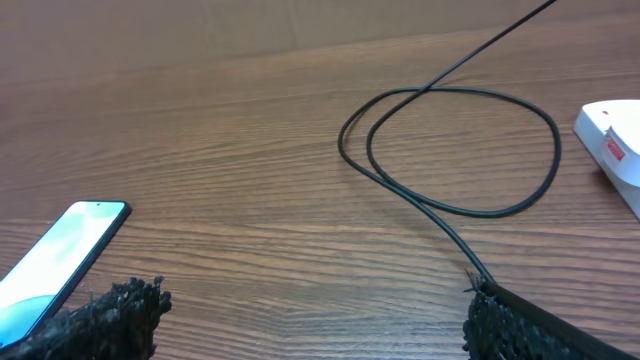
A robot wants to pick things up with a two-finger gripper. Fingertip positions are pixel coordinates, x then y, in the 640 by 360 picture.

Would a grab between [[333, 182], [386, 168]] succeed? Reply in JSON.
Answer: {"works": true}

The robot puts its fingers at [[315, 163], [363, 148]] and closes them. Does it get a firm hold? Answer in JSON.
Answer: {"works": false, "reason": "off_balance"}

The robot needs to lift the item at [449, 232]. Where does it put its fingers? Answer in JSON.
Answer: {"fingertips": [[345, 191], [392, 175]]}

